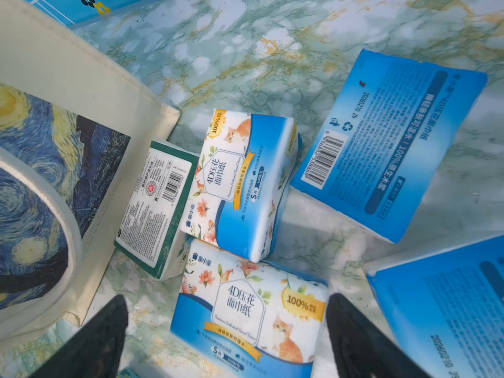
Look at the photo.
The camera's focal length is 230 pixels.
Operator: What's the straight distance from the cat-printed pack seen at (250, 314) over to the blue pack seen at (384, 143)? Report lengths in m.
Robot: About 0.170 meters.
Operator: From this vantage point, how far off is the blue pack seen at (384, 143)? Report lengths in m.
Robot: About 0.180 meters.
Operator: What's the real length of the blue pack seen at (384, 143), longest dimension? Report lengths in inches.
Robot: About 5.1 inches.
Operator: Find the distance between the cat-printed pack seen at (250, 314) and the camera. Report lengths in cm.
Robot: About 19.7 centimeters.
